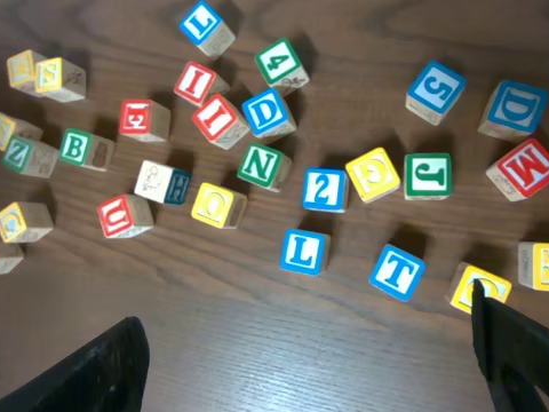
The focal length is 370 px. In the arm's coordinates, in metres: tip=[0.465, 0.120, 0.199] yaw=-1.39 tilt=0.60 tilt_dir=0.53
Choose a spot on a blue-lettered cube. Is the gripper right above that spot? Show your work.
Blue-lettered cube: at (436, 89)
Going straight down, the gripper lands at: (361, 282)
Error right in the image: about 0.058 m
Error up in the image: about 0.136 m
Image right, in the arm's axes = (cos(yaw), sin(yaw)) = (cos(-1.39), sin(-1.39)) = (0.180, -0.984)
Image up, in the arm's axes = (-sin(yaw), cos(yaw)) = (0.984, 0.180)
Move = error right * image right + error up * image up = 0.058 * (0.180, -0.984) + 0.136 * (0.984, 0.180) = (0.144, -0.033) m
New position = tip + move = (0.465, 0.120) + (0.144, -0.033) = (0.609, 0.087) m
Distance to move = sqrt(0.144^2 + (-0.033)^2) = 0.148 m
Lined up (within 0.02 m)? 0.148 >= 0.02, so no
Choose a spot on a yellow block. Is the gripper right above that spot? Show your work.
Yellow block: at (373, 172)
Going straight down, the gripper lands at: (361, 282)
Error right in the image: about 0.013 m
Error up in the image: about 0.080 m
Image right, in the arm's axes = (cos(yaw), sin(yaw)) = (cos(-1.39), sin(-1.39)) = (0.180, -0.984)
Image up, in the arm's axes = (-sin(yaw), cos(yaw)) = (0.984, 0.180)
Move = error right * image right + error up * image up = 0.013 * (0.180, -0.984) + 0.080 * (0.984, 0.180) = (0.081, 0.002) m
New position = tip + move = (0.465, 0.120) + (0.081, 0.002) = (0.546, 0.122) m
Distance to move = sqrt(0.081^2 + 0.002^2) = 0.081 m
Lined up (within 0.02 m)? 0.081 >= 0.02, so no
